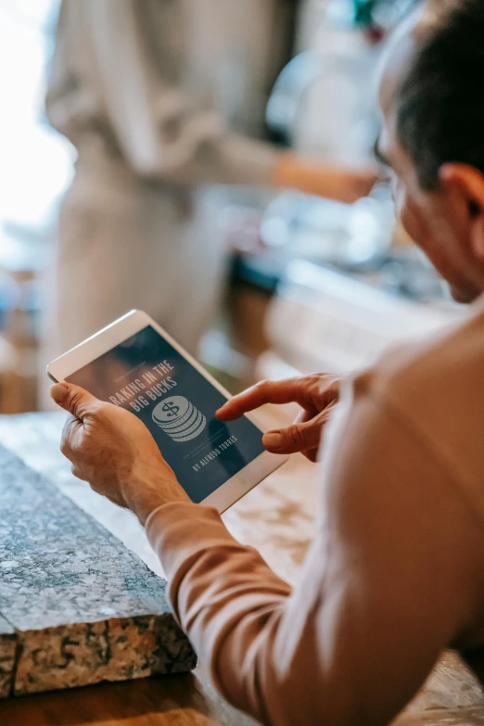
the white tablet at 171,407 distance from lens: 107.4 centimetres
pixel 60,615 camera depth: 94.1 centimetres
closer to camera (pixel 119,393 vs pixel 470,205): Pixel 470,205
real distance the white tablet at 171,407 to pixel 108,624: 20.7 centimetres
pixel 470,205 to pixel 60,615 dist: 41.7 centimetres
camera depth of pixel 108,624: 94.2 centimetres
